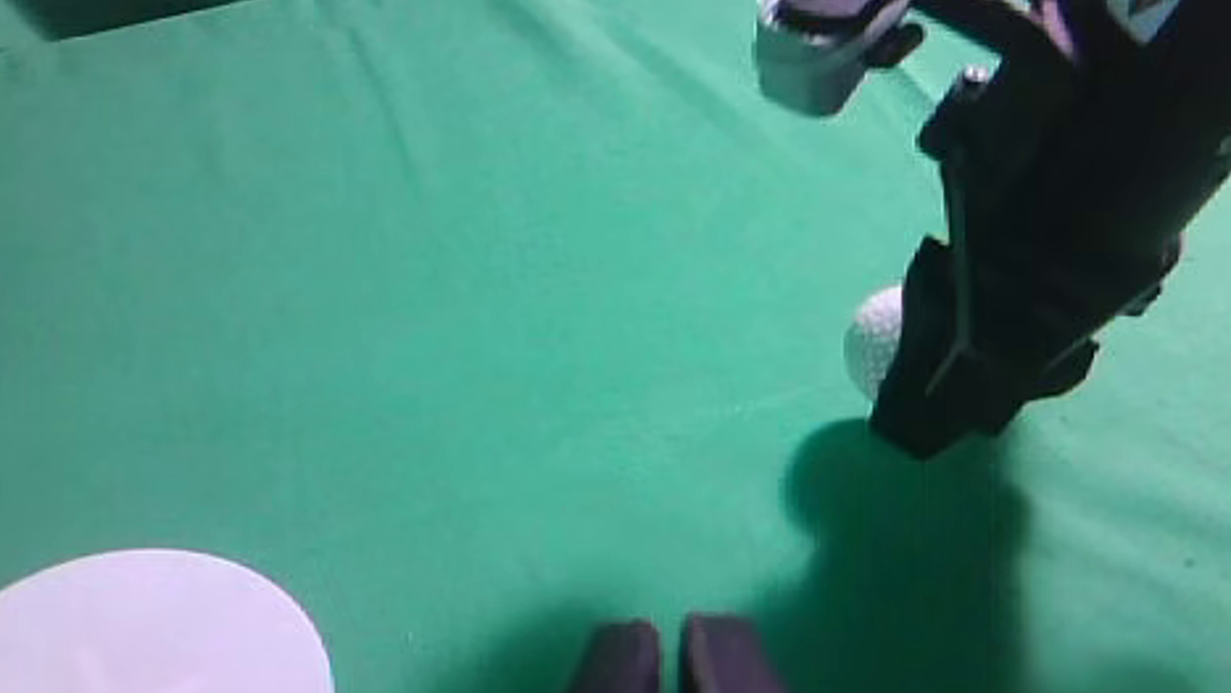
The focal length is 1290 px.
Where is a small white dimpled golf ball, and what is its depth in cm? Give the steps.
Location: (876, 328)
Opposite edges: (857, 384), (888, 289)
Span in the image = √((888 − 857)² + (384 − 289)²) = 100 px
True span ≈ 3.3 cm
Distance from the camera = focal length × true span ÷ span in the image = 1290 × 3.3 ÷ 100 = 42.6 cm
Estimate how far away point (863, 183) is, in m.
0.53
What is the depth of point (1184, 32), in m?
0.26
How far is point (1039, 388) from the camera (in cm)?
37.0
